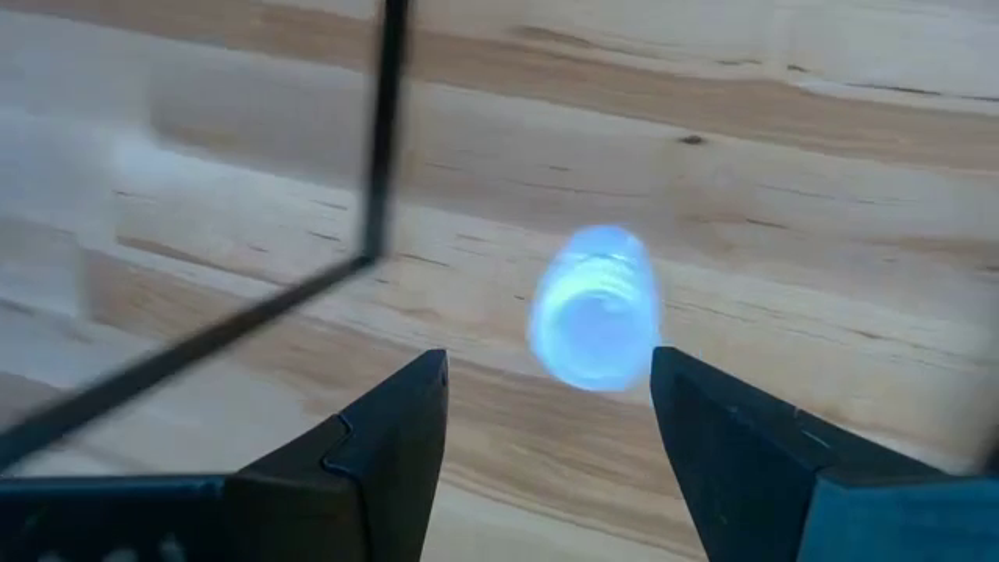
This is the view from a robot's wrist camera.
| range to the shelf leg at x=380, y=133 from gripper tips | 12.3 centimeters |
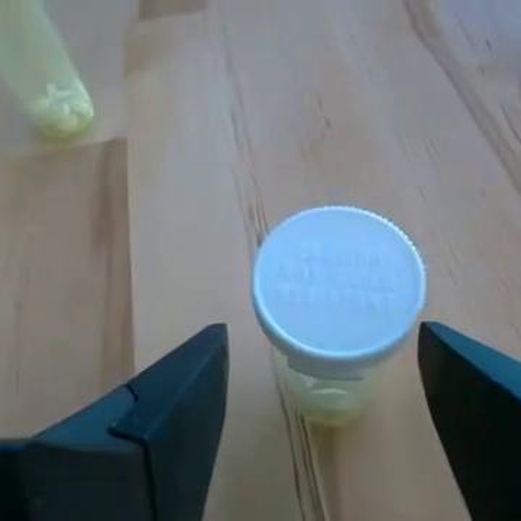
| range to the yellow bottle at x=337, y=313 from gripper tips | 4.4 centimeters |
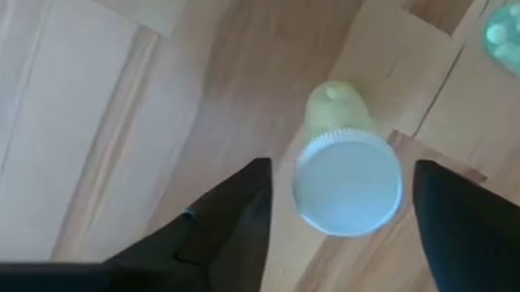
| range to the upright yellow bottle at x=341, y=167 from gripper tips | 1.0 centimeters |
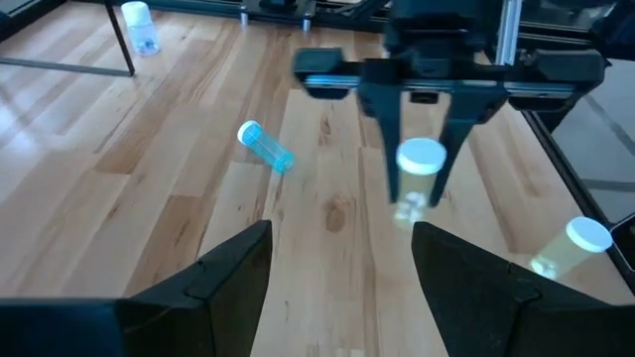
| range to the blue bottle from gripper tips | 23.1 centimeters |
